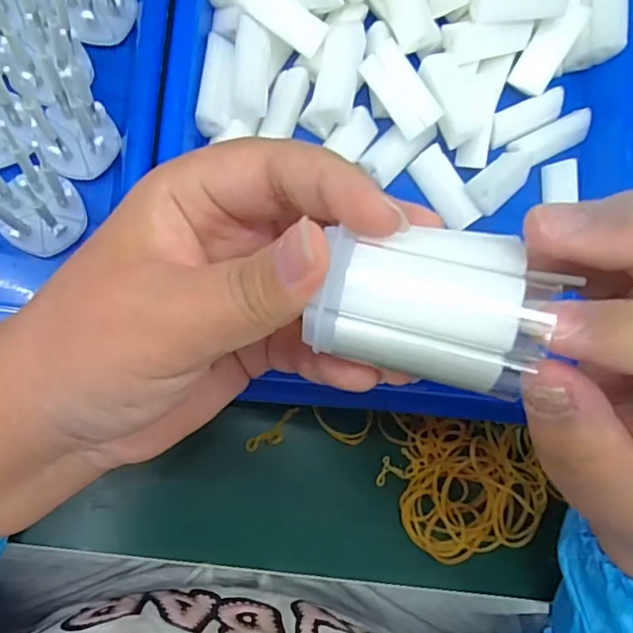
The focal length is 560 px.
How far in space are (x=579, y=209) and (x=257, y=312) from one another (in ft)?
0.273

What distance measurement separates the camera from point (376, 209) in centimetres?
14.3

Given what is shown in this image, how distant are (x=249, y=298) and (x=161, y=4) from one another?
0.197m

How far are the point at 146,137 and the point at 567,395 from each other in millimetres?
211

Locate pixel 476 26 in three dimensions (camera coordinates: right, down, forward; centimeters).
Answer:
(8.0, -14.6, 29.7)

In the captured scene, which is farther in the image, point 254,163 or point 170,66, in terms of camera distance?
point 170,66

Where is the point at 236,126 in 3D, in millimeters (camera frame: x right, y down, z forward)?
(-40, -95, 285)

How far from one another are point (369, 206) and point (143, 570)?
1.080 feet

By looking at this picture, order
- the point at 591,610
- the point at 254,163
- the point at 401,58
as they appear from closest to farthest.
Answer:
the point at 254,163 → the point at 591,610 → the point at 401,58

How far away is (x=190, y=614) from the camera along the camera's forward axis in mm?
246

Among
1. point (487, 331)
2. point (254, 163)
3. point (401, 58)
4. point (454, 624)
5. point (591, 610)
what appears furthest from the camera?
point (454, 624)

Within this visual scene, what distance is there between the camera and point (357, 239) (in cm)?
15.1

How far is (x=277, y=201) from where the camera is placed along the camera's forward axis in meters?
0.171

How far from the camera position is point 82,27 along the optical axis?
0.275 meters

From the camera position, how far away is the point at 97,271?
6.60 inches

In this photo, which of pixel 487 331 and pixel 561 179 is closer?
pixel 487 331

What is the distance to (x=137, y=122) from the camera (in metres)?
0.262

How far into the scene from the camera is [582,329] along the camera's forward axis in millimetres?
138

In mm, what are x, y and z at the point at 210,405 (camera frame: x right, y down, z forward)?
(-41, 34, 212)

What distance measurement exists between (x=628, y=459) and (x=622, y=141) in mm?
221

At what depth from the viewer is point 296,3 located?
0.279 metres

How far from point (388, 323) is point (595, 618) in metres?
0.198

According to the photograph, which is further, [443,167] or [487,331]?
[443,167]
